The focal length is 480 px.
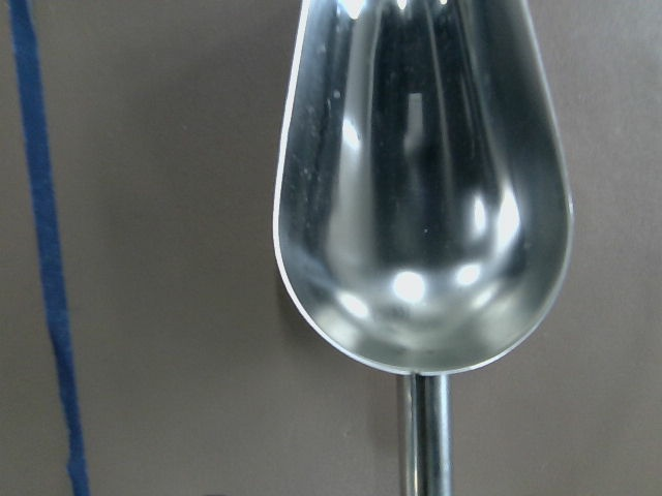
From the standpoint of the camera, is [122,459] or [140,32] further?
[122,459]

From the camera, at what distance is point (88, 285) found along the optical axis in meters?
0.204

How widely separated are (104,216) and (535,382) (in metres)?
0.200

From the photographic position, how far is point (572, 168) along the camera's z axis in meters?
0.199

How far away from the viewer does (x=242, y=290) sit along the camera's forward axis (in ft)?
0.673

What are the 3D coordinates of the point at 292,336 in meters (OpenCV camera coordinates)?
(-0.018, 0.039, 0.209)

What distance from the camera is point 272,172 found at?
19.7cm

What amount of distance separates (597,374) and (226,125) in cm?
19.5

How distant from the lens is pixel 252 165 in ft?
0.646

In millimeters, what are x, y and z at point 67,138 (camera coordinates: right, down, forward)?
(-108, -44, 194)

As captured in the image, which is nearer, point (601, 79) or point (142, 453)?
point (601, 79)

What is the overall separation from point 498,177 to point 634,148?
2.78 inches

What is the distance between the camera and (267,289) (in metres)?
0.205

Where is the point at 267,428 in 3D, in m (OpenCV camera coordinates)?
(-0.029, 0.082, 0.216)

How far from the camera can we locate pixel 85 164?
0.196 m

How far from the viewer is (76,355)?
209mm

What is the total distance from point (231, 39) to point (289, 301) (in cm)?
10.9

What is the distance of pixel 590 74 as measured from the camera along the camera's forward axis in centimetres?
19.2

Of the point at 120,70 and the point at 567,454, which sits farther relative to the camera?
the point at 567,454

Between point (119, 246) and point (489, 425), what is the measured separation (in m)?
0.181

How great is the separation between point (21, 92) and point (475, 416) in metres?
0.236
